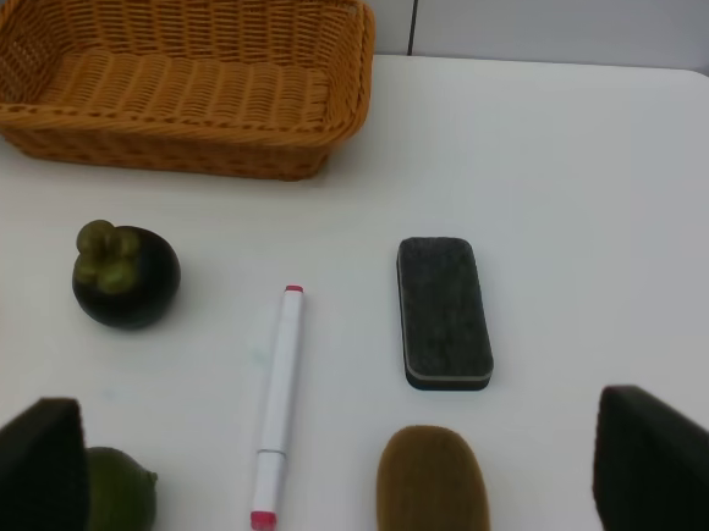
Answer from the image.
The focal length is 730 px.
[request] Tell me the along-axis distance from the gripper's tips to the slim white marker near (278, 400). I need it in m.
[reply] The remaining forward travel before the fingers are even with the slim white marker near (278, 400) is 0.250 meters.
